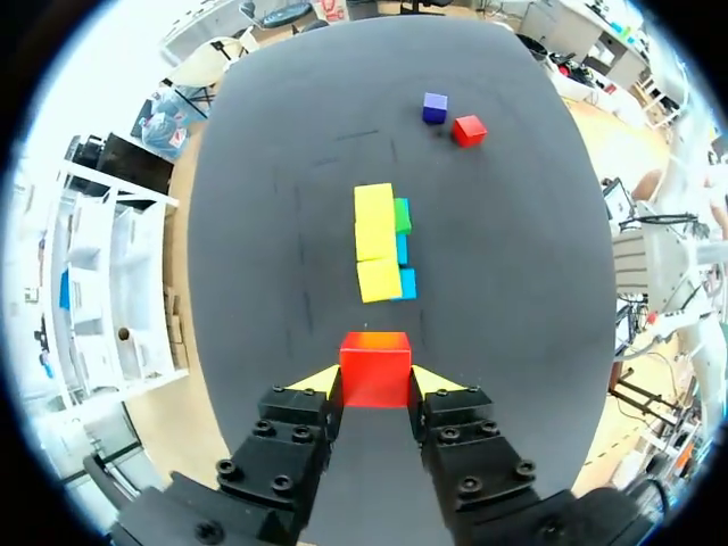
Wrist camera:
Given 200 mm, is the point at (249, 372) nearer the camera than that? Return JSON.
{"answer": false}
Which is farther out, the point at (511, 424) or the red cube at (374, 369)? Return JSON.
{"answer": "point at (511, 424)"}
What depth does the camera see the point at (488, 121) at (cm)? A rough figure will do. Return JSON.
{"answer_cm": 26}
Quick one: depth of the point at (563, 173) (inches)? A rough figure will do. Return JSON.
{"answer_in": 10}
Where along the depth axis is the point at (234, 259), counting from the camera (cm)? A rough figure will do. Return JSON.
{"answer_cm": 29}
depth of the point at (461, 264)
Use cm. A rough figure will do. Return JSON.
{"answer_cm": 26}
